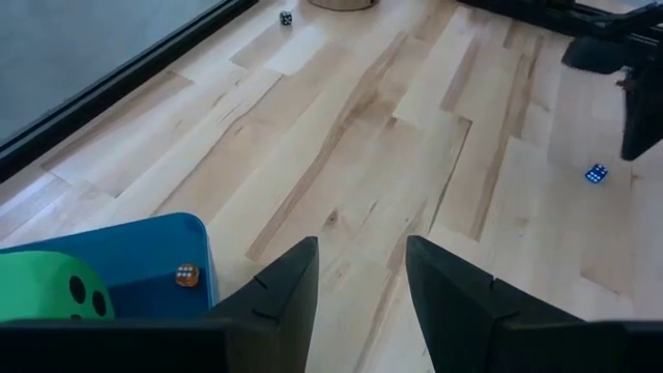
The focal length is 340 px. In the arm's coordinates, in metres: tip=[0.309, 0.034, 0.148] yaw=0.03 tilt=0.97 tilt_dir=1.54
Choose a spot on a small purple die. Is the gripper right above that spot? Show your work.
Small purple die: pixel (597, 172)
Spot straight below the gripper: (331, 345)
Gap right in the picture ~ 0.286 m
Gap up in the picture ~ 0.173 m
Picture right, in the arm's axes = (cos(yaw), sin(yaw)) = (cos(0.03), sin(0.03)) = (1.000, 0.030)
Picture up, in the arm's axes = (-sin(yaw), cos(yaw)) = (-0.030, 1.000)
Move = gap right * picture right + gap up * picture up = 0.286 * (1.000, 0.030) + 0.173 * (-0.030, 1.000) = (0.281, 0.182) m
New position = tip + move = (0.309, 0.034) + (0.281, 0.182) = (0.590, 0.216) m
Distance to move = sqrt(0.281**2 + 0.182**2) = 0.335 m
Lined up (within 0.02 m)? 0.335 >= 0.02, so no
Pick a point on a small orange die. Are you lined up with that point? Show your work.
Small orange die: pixel (188, 274)
Spot straight below the gripper: (331, 345)
Gap right in the picture ~ -0.110 m
Gap up in the picture ~ 0.046 m
Picture right, in the arm's axes = (cos(yaw), sin(yaw)) = (cos(0.03), sin(0.03)) = (1.000, 0.030)
Picture up, in the arm's axes = (-sin(yaw), cos(yaw)) = (-0.030, 1.000)
Move = gap right * picture right + gap up * picture up = -0.110 * (1.000, 0.030) + 0.046 * (-0.030, 1.000) = (-0.111, 0.043) m
New position = tip + move = (0.309, 0.034) + (-0.111, 0.043) = (0.198, 0.077) m
Distance to move = sqrt((-0.111)**2 + 0.043**2) = 0.119 m
Lined up (within 0.02 m)? 0.119 >= 0.02, so no
